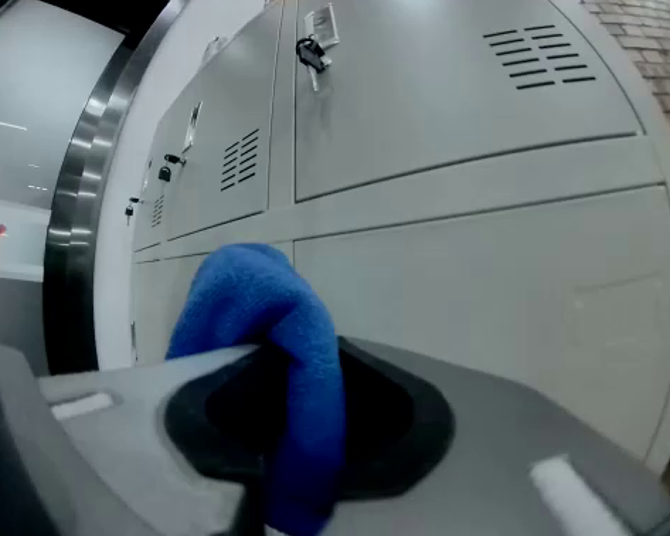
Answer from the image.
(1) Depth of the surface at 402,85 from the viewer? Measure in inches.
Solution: Somewhere near 4.7in.
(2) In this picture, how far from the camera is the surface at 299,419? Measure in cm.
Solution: 9.1cm.
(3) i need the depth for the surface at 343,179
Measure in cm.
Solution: Roughly 14.5cm from the viewpoint.
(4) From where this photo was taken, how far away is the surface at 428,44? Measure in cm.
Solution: It's roughly 10.7cm from the lens.
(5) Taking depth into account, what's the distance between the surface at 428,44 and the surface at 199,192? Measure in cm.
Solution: It's about 31.4cm.
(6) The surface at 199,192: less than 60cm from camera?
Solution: yes
